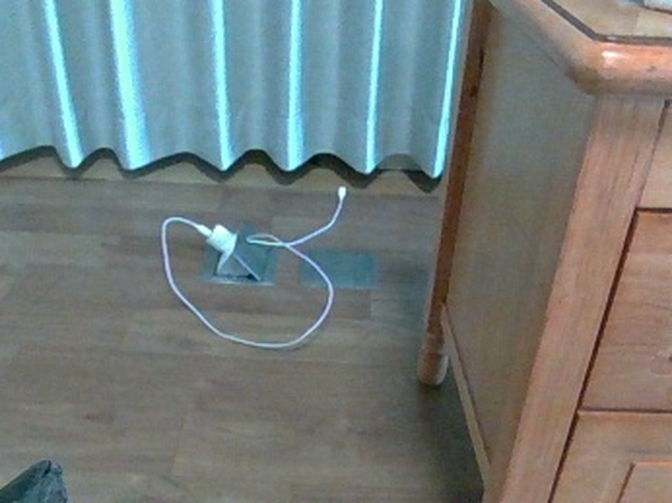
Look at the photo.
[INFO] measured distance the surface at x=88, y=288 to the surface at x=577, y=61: 90.3 cm.
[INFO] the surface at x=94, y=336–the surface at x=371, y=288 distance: 42.4 cm.
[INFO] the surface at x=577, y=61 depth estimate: 41.1 cm.
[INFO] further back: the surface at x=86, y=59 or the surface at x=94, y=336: The surface at x=86, y=59.
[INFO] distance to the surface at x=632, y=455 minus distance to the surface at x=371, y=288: -65.6 cm.
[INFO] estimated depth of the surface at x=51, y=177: 151.9 cm.
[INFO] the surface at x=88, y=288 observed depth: 115.1 cm.
